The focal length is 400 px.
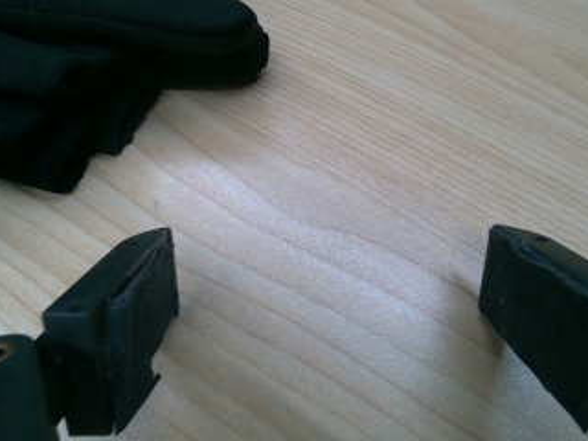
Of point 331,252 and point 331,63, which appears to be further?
point 331,63

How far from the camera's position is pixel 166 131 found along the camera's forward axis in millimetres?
132

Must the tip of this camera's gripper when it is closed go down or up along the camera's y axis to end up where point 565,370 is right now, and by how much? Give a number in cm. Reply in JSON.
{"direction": "down", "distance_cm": 1.7}

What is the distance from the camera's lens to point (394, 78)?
5.71 inches

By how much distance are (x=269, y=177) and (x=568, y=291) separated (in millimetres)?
82

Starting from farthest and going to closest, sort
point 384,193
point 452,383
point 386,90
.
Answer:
point 386,90 → point 384,193 → point 452,383

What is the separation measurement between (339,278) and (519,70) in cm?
10.9

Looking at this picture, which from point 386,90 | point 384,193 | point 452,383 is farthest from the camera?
point 386,90

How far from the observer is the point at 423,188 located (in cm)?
12.2

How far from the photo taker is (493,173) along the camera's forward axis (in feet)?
0.410

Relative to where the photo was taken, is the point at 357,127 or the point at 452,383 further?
the point at 357,127

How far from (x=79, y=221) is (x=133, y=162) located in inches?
0.95

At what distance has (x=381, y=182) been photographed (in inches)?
4.83

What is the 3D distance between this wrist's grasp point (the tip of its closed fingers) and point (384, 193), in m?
0.027

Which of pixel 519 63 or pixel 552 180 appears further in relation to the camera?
pixel 519 63

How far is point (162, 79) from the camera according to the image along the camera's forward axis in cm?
13.8

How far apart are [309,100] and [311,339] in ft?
0.268

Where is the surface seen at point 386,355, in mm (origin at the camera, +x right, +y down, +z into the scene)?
(23, 33, 98)

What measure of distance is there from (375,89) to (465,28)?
52 millimetres

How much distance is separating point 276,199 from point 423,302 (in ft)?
0.165

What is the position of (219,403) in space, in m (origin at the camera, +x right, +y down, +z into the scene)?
(-0.017, 0.042, 0.092)

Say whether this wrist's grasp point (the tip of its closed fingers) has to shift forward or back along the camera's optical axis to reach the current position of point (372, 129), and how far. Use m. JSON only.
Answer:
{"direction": "forward", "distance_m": 0.021}

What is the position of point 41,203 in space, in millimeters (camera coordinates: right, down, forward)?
(-75, -5, 118)

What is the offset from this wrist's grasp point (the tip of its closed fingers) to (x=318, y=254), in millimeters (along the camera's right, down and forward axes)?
(-2, 1, -2)

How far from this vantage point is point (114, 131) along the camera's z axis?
12.4 centimetres

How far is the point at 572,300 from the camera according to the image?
0.214 feet

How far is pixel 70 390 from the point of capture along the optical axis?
0.201ft
